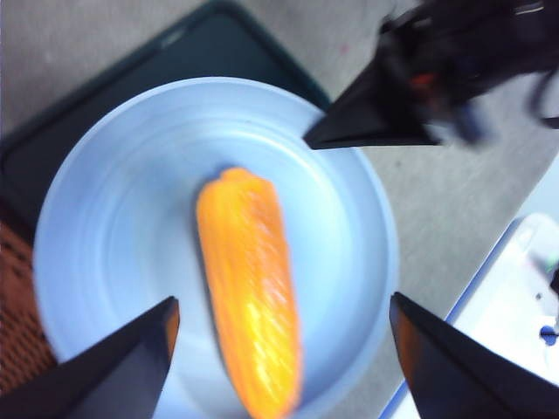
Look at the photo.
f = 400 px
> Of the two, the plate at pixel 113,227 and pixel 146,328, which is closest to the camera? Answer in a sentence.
That's pixel 146,328.
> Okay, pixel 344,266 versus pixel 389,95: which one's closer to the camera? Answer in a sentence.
Pixel 389,95 is closest.
